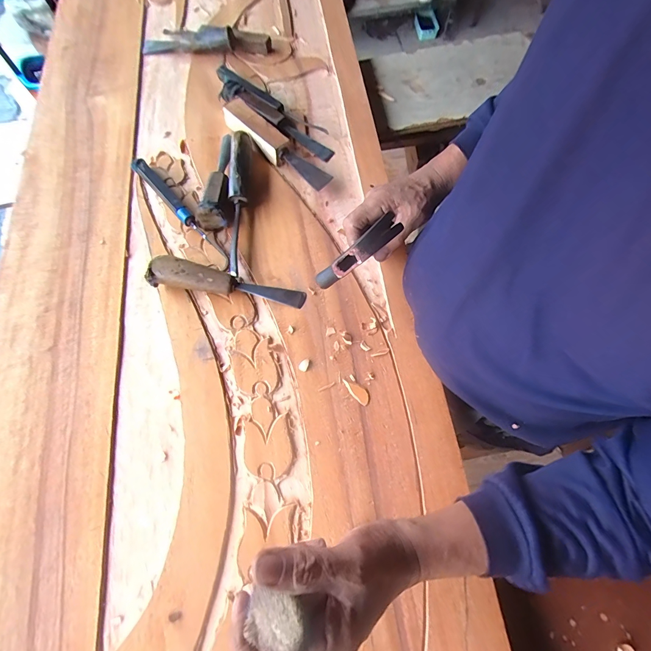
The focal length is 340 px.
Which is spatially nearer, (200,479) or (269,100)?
(200,479)

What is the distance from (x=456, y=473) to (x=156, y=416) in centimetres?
36.4

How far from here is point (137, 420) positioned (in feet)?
1.375

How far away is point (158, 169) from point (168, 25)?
341 mm

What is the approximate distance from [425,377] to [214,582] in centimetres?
32.6

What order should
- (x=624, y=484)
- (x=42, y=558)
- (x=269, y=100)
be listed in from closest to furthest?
(x=624, y=484), (x=42, y=558), (x=269, y=100)

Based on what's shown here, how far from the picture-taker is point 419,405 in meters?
0.417

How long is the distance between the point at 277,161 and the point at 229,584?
0.569m

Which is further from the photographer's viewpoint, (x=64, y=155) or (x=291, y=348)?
(x=64, y=155)

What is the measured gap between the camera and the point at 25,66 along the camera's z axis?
1.565 m

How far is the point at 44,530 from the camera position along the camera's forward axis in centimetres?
37.7

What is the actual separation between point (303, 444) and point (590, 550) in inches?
10.78

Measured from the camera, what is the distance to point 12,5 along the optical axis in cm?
157.7

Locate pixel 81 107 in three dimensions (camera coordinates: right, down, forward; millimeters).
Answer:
(-418, -373, 585)

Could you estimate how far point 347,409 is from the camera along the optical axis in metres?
0.417

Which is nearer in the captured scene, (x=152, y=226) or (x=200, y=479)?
(x=200, y=479)

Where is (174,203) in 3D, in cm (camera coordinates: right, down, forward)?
(-22.5, -18.1, 50.7)

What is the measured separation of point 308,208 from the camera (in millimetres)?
525

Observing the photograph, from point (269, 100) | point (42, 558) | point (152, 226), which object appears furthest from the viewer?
point (269, 100)

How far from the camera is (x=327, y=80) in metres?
0.612

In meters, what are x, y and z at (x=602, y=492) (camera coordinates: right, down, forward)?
(0.225, 0.136, 0.278)

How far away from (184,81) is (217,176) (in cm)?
26.5

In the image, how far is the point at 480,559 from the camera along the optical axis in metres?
0.265
